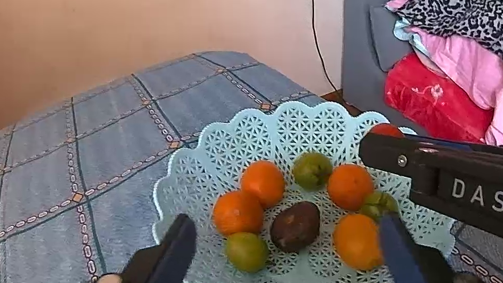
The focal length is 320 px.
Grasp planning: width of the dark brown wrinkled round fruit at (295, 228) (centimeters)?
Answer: 3.8 centimeters or so.
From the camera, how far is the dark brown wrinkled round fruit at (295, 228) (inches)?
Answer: The dark brown wrinkled round fruit at (295, 228) sits about 8.4 inches away.
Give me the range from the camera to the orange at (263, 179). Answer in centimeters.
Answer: Around 25.3 centimeters.
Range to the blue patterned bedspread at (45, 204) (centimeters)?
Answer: The camera is 26.5 centimeters from the blue patterned bedspread at (45, 204).
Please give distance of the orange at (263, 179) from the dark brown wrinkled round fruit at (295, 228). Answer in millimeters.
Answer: 55 millimeters
